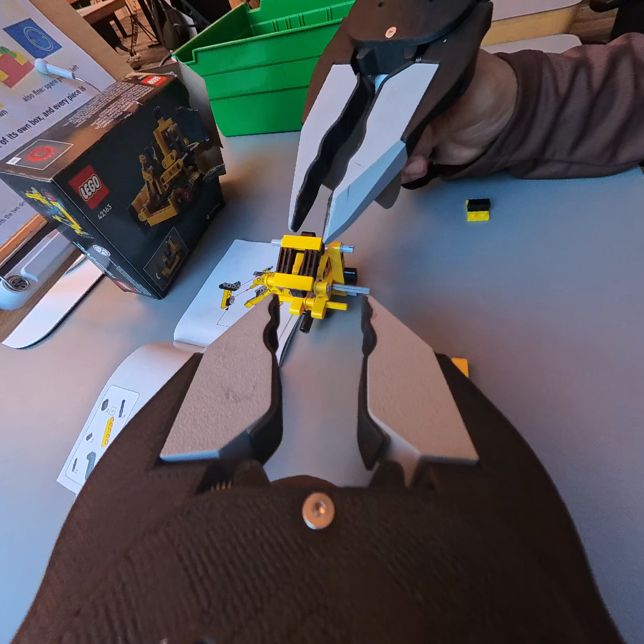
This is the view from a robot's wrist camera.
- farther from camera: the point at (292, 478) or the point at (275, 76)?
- The point at (275, 76).
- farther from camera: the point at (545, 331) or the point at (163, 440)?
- The point at (545, 331).
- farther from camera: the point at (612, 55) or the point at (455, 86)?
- The point at (612, 55).
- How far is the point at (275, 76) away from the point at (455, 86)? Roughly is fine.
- Approximately 30 centimeters.
